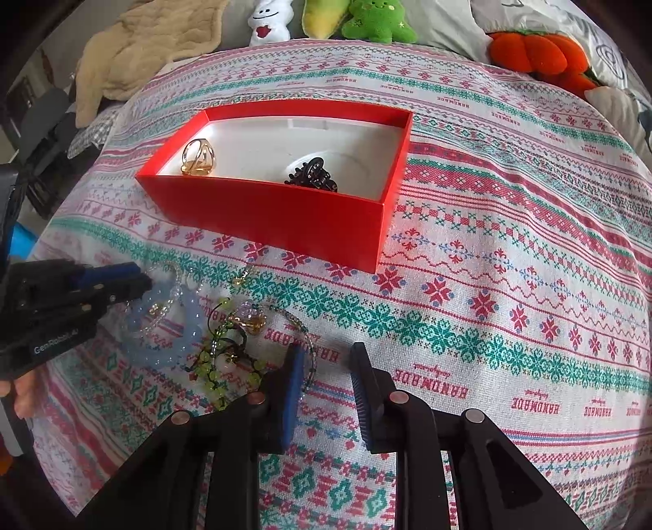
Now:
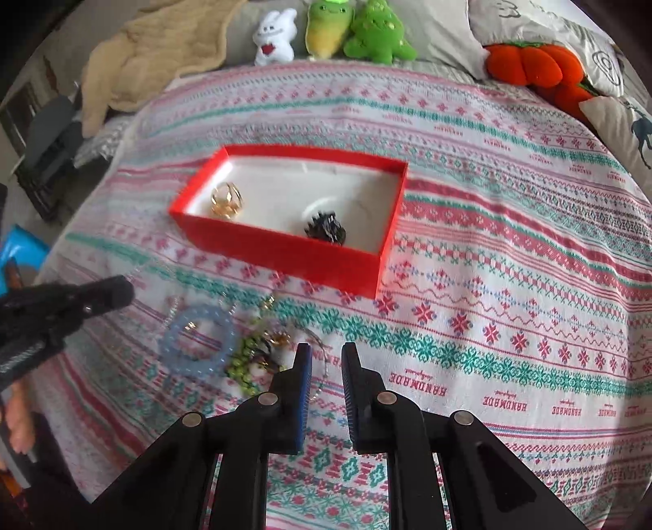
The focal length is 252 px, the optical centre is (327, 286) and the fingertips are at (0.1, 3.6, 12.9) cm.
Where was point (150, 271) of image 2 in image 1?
[120, 250]
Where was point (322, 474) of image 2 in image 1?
[303, 500]
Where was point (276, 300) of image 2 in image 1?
[250, 275]
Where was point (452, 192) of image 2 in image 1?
[462, 157]
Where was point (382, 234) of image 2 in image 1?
[383, 184]
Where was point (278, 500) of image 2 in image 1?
out of view
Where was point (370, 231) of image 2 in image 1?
[368, 186]
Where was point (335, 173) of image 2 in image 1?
[326, 129]
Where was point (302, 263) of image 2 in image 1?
[283, 225]
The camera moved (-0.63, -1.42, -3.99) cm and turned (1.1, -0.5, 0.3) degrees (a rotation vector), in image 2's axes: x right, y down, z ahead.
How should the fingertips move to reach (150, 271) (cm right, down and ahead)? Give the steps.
Same point in image 1: (120, 250)
Lens distortion: too large to triangulate
Depth by eye ≈ 20.7 cm
Right of the camera ≈ -17.6 cm
Down from the camera ≈ -1.5 cm
Offset = (right, down, depth) − fingertips = (-17.6, -1.5, 20.7) − (0.1, 3.6, 12.9) = (-17.7, -5.1, 7.8) cm
Would closing now pinch that exact spot? no
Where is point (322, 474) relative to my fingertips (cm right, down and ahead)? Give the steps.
Same point in image 1: (303, 500)
Lens distortion: too large to triangulate
Depth by eye ≈ 12.2 cm
Right of the camera ≈ -0.3 cm
Down from the camera ≈ 11.4 cm
Offset = (right, down, depth) − fingertips = (-0.3, 11.4, 12.2) − (0.1, 3.6, 12.9) = (-0.4, 7.8, -0.7) cm
Would closing now pinch that exact spot? no
